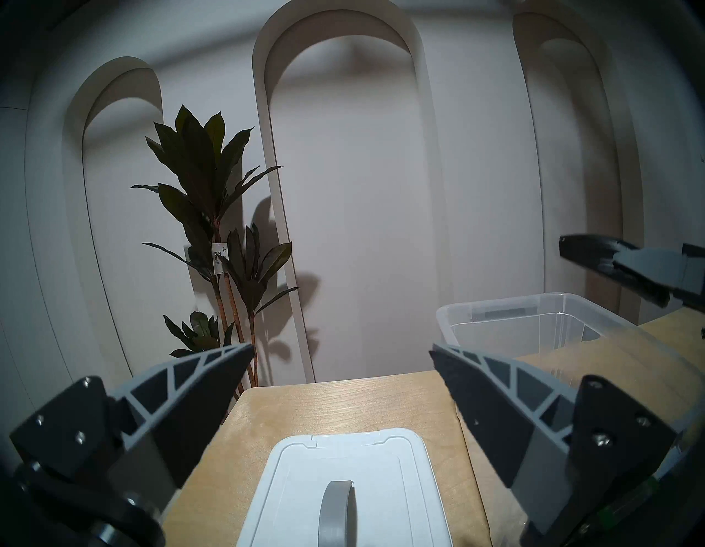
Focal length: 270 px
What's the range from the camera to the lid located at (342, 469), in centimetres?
31.0 centimetres
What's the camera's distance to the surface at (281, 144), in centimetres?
137.2 centimetres
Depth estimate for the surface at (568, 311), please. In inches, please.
13.3 inches
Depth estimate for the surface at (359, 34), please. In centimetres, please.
125.7 centimetres
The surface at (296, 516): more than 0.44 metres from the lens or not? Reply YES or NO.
NO
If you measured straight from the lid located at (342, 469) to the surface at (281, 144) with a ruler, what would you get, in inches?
57.1 inches
